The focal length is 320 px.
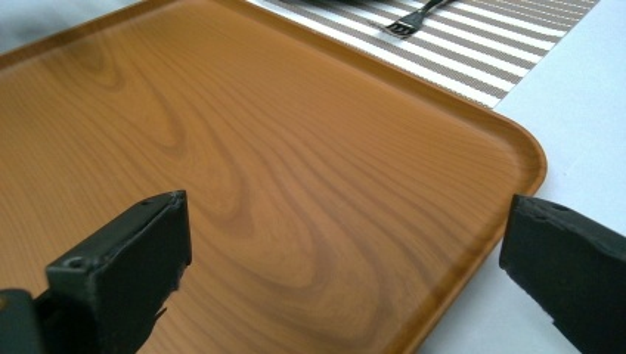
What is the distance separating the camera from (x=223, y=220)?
0.167m

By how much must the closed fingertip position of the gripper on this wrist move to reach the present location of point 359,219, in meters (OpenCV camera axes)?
(0.015, 0.012, 0.048)

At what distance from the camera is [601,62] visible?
0.748 ft

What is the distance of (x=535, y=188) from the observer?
154mm

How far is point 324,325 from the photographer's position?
0.131 metres

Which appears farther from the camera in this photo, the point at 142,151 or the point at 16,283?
the point at 142,151

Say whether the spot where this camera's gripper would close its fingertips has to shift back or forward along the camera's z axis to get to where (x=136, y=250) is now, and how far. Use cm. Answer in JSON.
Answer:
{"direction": "back", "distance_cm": 4.7}

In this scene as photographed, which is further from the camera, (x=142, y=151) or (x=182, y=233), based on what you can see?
(x=142, y=151)

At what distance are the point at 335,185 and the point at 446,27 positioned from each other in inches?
7.73

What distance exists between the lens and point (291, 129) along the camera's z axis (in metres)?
0.206

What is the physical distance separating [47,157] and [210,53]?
141 millimetres

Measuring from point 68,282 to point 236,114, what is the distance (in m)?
0.176

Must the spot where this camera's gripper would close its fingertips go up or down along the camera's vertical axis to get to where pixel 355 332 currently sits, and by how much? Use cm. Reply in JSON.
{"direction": "down", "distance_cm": 5.4}

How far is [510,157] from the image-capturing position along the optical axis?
17.6cm

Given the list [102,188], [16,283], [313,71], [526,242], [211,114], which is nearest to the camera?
[526,242]

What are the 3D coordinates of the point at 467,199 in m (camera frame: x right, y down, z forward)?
(0.079, 0.011, 0.162)

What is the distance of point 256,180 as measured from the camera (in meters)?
0.182

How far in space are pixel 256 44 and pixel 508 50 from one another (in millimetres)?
203

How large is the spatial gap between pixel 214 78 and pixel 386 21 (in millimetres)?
162

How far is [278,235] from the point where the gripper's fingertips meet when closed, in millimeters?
57

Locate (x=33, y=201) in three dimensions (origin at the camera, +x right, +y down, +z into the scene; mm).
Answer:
(-163, 14, 186)

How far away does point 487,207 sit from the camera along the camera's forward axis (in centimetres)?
15.8

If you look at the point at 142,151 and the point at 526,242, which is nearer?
the point at 526,242

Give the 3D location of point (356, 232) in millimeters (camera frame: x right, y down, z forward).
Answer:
(22, 26, 156)

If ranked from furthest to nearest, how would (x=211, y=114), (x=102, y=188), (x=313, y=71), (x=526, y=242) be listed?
1. (x=313, y=71)
2. (x=211, y=114)
3. (x=102, y=188)
4. (x=526, y=242)

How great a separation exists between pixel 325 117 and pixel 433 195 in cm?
8.5

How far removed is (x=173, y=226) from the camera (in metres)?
0.079
